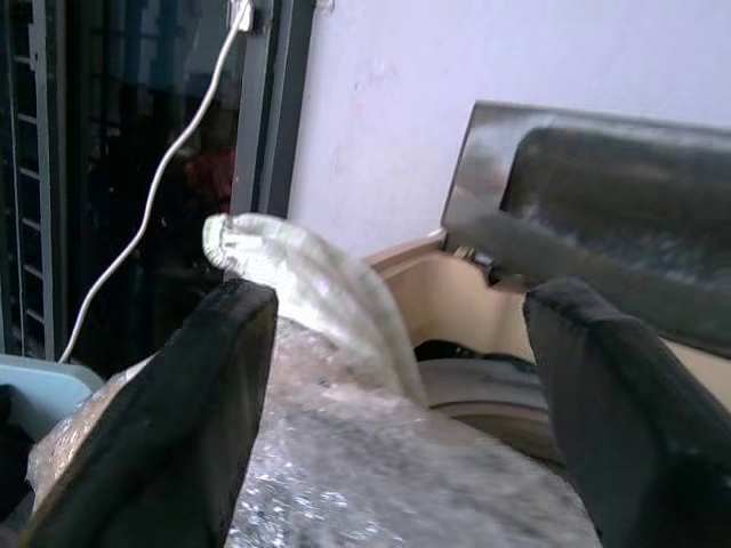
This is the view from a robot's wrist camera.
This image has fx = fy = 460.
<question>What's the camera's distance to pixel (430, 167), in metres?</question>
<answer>0.665</answer>
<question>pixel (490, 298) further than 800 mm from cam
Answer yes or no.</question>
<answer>no</answer>
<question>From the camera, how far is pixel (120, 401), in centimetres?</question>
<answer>6.1</answer>
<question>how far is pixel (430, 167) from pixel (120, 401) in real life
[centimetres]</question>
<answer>63.6</answer>
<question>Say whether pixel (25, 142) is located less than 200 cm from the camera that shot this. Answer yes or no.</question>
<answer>yes</answer>
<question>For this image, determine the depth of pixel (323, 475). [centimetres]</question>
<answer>15.3</answer>
